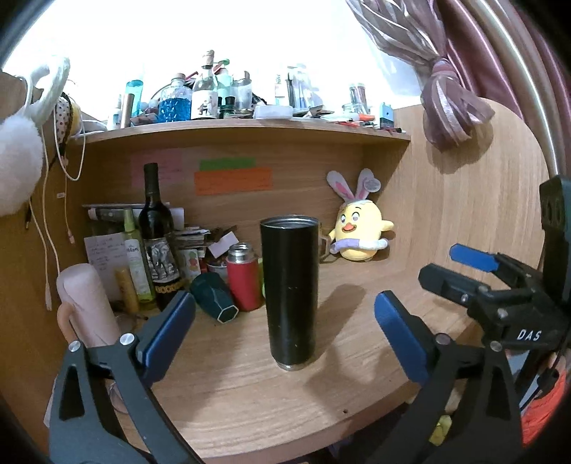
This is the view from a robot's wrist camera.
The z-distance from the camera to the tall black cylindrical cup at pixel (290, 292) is 0.220 m.
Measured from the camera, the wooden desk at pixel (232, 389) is 0.226 m away.
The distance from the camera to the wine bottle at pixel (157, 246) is 0.340 m.
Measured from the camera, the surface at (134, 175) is 0.443 m away.
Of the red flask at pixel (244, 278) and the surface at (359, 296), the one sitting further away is the surface at (359, 296).
